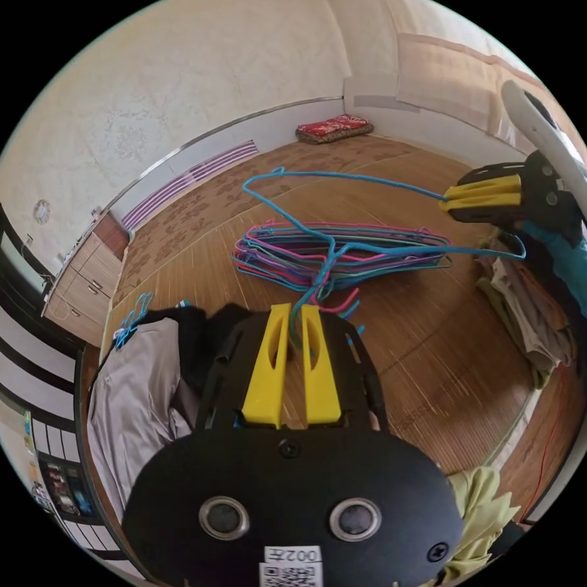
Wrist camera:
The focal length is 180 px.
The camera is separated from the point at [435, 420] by 193 mm.
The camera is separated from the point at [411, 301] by 323 mm.
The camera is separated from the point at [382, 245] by 301 mm.
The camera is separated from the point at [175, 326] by 364 mm.
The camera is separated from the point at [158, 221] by 1049 mm.
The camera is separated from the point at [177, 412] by 235 mm.
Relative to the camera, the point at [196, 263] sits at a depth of 577 mm.
